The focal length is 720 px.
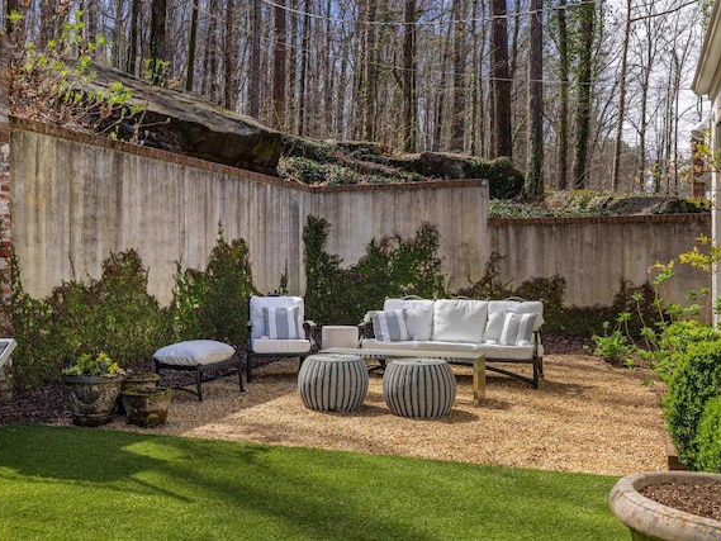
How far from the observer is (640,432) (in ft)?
17.0

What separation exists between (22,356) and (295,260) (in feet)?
16.9

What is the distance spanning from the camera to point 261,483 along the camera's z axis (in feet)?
12.8

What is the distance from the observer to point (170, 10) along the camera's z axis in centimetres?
2134

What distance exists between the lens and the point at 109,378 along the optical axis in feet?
17.5

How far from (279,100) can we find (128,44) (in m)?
7.89

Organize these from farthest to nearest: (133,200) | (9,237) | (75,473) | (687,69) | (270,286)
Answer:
(687,69) → (270,286) → (133,200) → (9,237) → (75,473)

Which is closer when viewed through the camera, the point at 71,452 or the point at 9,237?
the point at 71,452

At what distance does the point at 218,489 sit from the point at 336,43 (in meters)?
19.4

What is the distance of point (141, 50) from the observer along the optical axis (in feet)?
64.0

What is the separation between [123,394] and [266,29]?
58.4 feet

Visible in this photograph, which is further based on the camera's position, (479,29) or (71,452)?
(479,29)

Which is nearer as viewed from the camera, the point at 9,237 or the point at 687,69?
the point at 9,237

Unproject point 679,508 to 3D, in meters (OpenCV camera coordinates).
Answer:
(1.02, 0.76, 2.33)

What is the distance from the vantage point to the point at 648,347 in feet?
29.9

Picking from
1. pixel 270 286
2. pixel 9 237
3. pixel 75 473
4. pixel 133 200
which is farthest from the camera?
pixel 270 286

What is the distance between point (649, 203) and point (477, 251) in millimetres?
3907

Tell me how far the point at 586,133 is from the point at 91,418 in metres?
13.9

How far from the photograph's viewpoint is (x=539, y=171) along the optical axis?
574 inches

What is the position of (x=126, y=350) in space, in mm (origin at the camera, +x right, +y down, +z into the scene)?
(-2270, 773, 6975)

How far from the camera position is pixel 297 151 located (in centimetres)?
1421

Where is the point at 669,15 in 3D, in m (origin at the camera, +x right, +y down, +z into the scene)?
(8.55, -7.04, 20.15)

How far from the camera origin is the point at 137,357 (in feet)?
23.3
